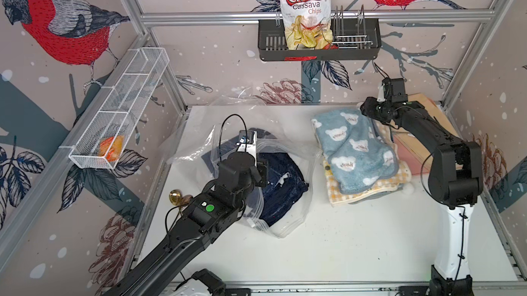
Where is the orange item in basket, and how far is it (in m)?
(112, 147), 0.680 m
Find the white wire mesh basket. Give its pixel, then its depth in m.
(102, 140), 0.714 m
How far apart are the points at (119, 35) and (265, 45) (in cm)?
45.7
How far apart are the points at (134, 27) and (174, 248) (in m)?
0.807
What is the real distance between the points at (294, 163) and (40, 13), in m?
0.786
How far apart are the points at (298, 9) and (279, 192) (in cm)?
59.0
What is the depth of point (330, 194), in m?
0.857
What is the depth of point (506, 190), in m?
0.932
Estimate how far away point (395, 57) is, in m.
1.131
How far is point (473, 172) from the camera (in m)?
0.591
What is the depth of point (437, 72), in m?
1.195
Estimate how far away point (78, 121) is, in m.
0.697
